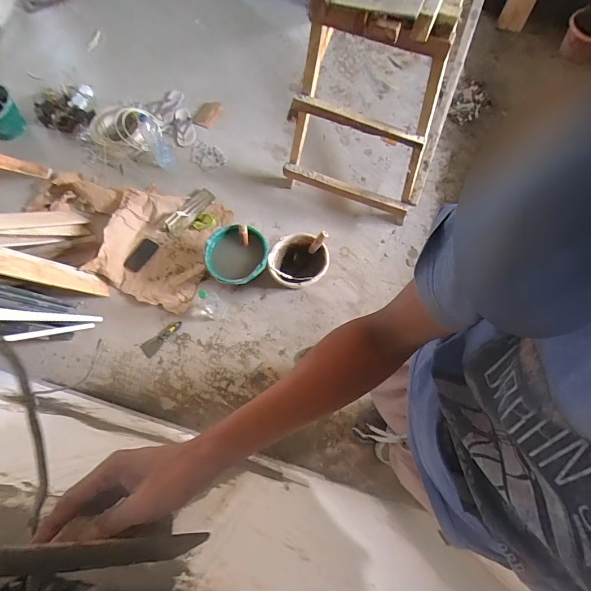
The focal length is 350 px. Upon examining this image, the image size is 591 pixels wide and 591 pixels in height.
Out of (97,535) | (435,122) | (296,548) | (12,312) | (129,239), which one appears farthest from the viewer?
(129,239)

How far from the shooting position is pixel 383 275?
63.24 inches

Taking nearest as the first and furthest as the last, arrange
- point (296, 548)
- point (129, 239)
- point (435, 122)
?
point (296, 548) < point (435, 122) < point (129, 239)

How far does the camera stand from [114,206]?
5.650ft

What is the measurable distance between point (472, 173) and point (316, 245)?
2.892 feet

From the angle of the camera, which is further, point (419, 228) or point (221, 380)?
point (419, 228)

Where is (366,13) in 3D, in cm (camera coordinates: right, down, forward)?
(15.9, -62.8, 77.4)

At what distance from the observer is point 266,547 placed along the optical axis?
0.569m

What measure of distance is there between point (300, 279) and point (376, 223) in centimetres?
56.5

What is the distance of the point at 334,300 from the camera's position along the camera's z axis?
5.186 ft

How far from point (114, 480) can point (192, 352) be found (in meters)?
1.249

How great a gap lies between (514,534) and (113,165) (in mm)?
2091

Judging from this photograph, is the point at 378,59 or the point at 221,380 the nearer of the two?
the point at 221,380

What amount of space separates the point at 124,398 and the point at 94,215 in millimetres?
909

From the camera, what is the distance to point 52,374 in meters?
1.469

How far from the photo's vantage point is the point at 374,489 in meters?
1.323

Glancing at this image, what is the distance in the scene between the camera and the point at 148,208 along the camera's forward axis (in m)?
1.715

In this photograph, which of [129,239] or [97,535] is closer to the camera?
[97,535]

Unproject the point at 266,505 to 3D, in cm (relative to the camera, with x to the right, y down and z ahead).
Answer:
(-6.6, 47.8, 79.4)

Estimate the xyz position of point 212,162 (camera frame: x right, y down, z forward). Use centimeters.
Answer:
(-43.6, -69.6, 182.4)

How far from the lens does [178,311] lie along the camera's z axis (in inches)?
63.78

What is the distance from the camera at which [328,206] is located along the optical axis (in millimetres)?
1768

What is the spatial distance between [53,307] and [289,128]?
4.840ft
